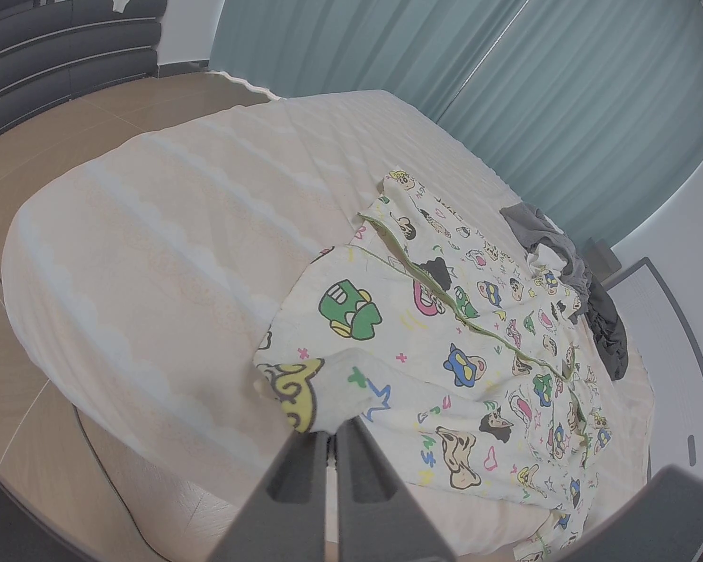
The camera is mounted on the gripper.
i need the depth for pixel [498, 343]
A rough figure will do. The depth is 0.25 m.
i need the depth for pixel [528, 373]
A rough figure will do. The depth is 0.25 m.
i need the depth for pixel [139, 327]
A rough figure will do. The depth is 0.11 m.
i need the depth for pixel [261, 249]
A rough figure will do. The depth is 0.18 m.
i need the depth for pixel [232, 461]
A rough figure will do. The depth is 0.11 m.
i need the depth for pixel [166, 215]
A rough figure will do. The depth is 0.15 m.
